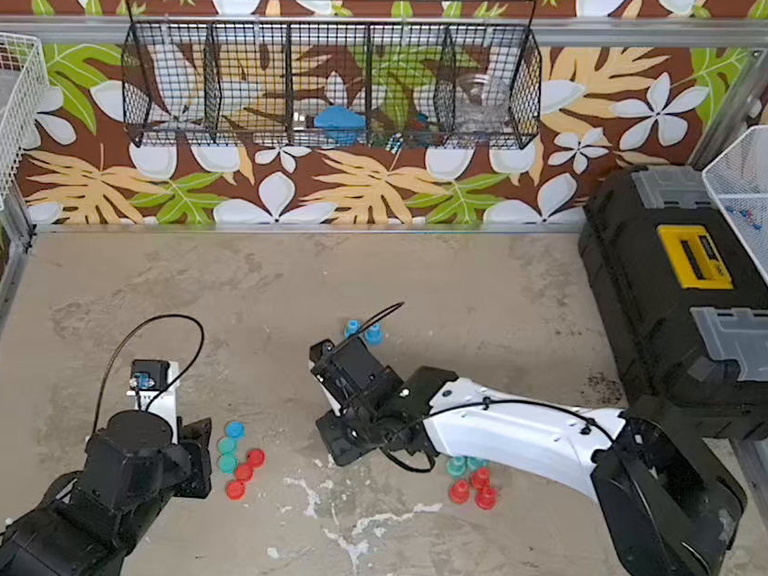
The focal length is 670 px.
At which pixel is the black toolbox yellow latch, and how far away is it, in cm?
(687, 328), 88.2 cm
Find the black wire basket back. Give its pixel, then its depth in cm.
(292, 73), 98.6 cm
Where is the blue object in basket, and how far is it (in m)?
(340, 124), 0.959 m
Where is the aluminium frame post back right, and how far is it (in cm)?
(732, 93), 104.3 cm
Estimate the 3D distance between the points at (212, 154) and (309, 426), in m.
0.493
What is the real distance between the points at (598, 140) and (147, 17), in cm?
74.2
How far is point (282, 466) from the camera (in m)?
0.947
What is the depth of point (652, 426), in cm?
50.8
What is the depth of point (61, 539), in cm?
53.8
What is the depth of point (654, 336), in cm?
92.1
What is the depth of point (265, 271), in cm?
117.3
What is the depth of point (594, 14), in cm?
94.9
